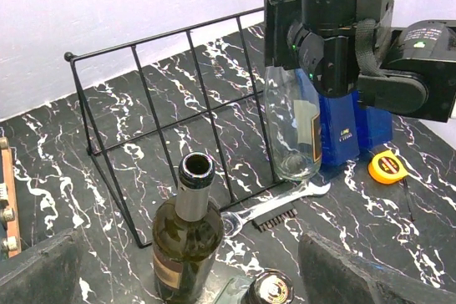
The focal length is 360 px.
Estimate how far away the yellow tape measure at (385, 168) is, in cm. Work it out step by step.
Real size ≈ 6.0 cm
Endpoints: (376, 154), (395, 183)
Apparent size = √((395 − 376)² + (183 − 154)²) = 35 px
Depth = focal length × real size / apparent size = 360 × 6.0 / 35 = 61.7 cm
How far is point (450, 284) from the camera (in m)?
0.558
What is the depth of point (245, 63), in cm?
77.7
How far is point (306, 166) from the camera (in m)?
0.583
